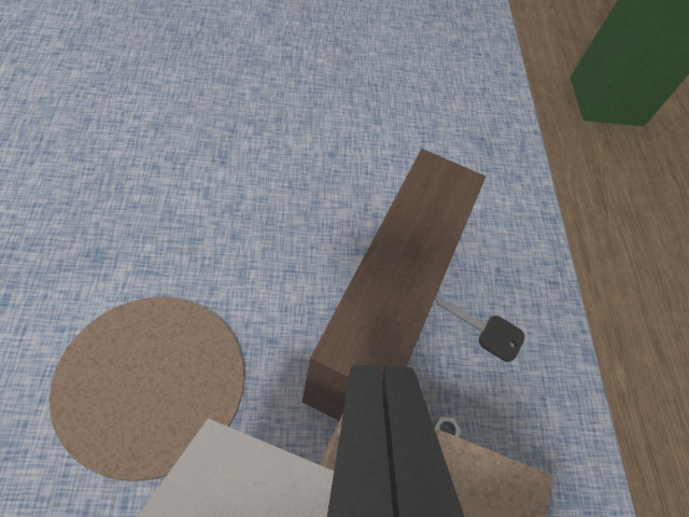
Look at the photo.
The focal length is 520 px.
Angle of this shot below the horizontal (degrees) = 59
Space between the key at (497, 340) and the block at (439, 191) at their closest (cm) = 0.6
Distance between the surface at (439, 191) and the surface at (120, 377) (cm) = 19.4
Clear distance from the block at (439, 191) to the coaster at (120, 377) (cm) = 3.2
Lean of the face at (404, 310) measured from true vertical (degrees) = 90
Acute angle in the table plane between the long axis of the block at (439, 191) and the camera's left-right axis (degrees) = 65
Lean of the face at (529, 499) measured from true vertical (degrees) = 90
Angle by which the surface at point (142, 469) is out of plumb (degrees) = 90
